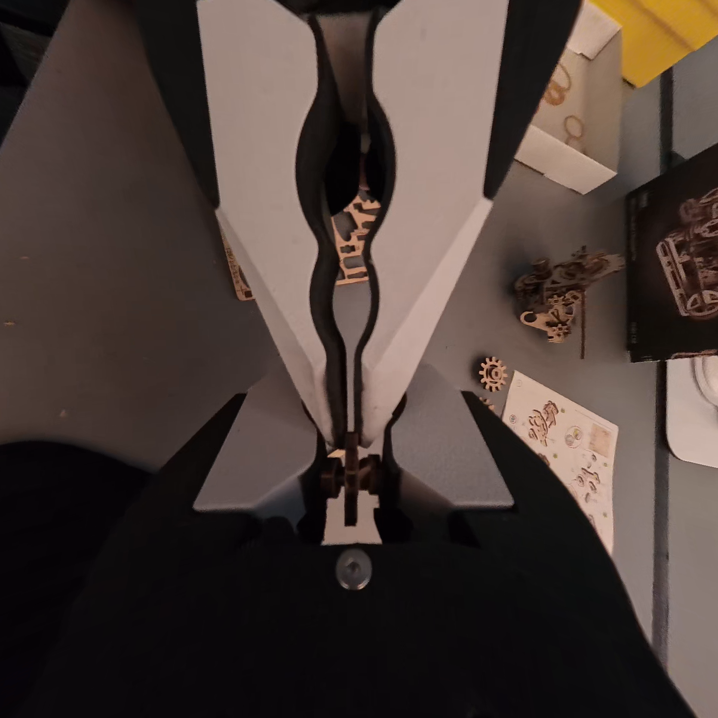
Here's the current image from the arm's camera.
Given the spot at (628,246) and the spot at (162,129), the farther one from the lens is the spot at (628,246).
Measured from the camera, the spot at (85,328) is 17.5 cm away.
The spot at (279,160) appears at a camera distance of 6.5 cm.
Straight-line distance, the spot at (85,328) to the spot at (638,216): 51.5 cm.
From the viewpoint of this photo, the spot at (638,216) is 33.4 cm away.
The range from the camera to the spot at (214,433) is 8.1 cm.
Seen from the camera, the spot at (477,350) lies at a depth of 26.3 cm.
